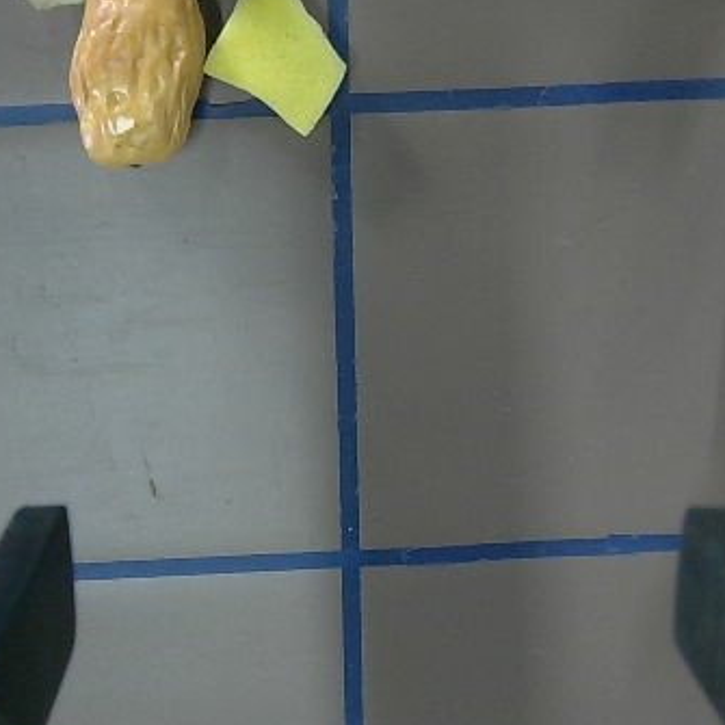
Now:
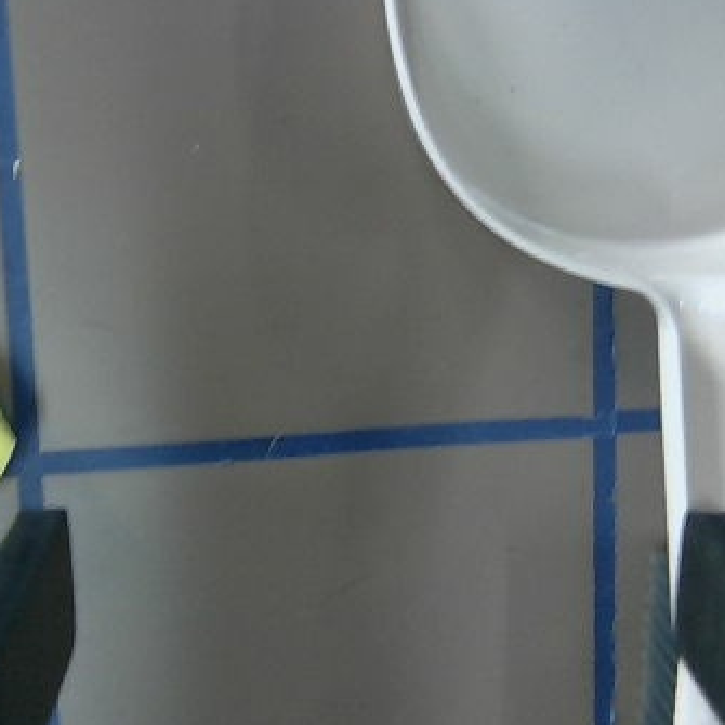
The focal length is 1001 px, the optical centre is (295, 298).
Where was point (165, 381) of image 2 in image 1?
[455, 34]
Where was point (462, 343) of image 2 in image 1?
[708, 6]
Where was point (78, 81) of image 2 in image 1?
out of view
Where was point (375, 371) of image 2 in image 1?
[632, 30]
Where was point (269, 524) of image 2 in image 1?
[534, 166]
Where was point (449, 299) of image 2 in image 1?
out of view
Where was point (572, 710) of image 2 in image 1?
out of view
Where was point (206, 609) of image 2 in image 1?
[478, 238]
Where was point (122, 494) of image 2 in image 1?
[413, 134]
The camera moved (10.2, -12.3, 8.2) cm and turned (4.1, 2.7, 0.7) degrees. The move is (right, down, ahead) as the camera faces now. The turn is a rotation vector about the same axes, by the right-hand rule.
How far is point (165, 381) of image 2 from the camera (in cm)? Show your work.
Same point in image 1: (455, 34)
Lens distortion: small
Corrected for the turn = (455, 34) rotated by (-4.1, -2.7, -0.7) degrees = (402, 109)
Shift in y = 109 - 381 = -272 px
Pixels from centre = 109 - 298 = -189 px
Depth = (focal length * move down - pixels from centre * move ahead) / shift = (1001 * (-12.3) - (-189) * 8.2) / (-272) = (-12312.3 - (-1549.8)) / (-272) = -10762.5 / (-272) = 39.6 cm
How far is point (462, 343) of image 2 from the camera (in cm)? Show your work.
Same point in image 1: (708, 6)
Lens distortion: small
Corrected for the turn = (708, 6) rotated by (-4.1, -2.7, -0.7) degrees = (644, 82)
Shift in y = 82 - 343 = -261 px
Pixels from centre = 82 - 298 = -216 px
Depth = (focal length * move down - pixels from centre * move ahead) / shift = (1001 * (-12.3) - (-216) * 8.2) / (-261) = (-12312.3 - (-1771.2)) / (-261) = -10541.1 / (-261) = 40.4 cm
